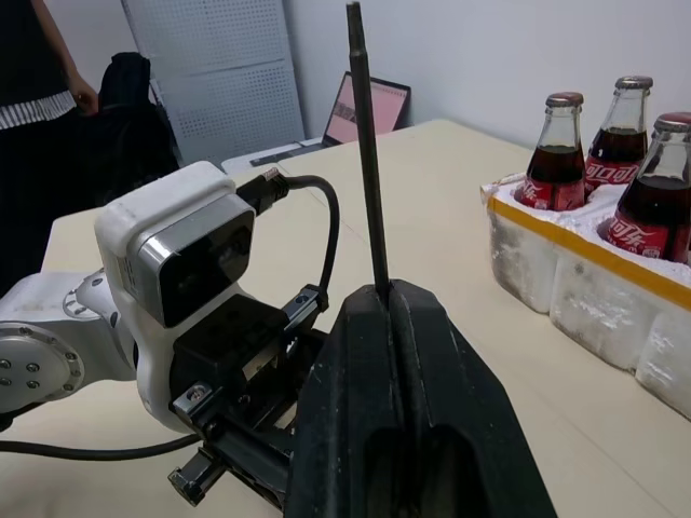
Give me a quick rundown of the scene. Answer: A black gripper is holding a thin dark metal rod upright over a pale tabletop, with a white robot arm carrying a camera to its left. On the right, capped bottles of dark soda with red labels sit in a white foam holder with a yellow strip along its edge. An open laptop is at the back of the table, and someone in dark clothes is partly visible at the upper left.
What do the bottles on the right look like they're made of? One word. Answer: Glass
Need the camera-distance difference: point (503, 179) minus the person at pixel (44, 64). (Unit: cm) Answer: Looks like -52.8 cm.
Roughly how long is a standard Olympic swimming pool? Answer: An Olympic swimming pool is 50 metres long.
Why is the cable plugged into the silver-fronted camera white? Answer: It isn't, that cable is black.
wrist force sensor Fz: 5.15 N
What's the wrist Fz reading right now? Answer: The wrist force sensor reads 5.15 N on Fz.
